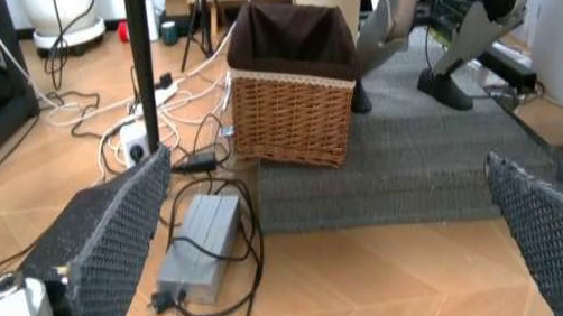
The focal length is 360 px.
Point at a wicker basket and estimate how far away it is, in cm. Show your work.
Location: (293, 118)
Endpoints: (234, 112), (348, 124)
Size in pixels = sqrt((348 - 234)**2 + (124 - 112)**2) = 115 px
Real size ~ 28.8 cm
Distance from the camera = focal length * real size / size in pixels = 360 * 28.8 / 115 = 90.2 cm
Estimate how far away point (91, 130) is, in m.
1.457
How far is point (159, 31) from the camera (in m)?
2.321
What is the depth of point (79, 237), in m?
0.077
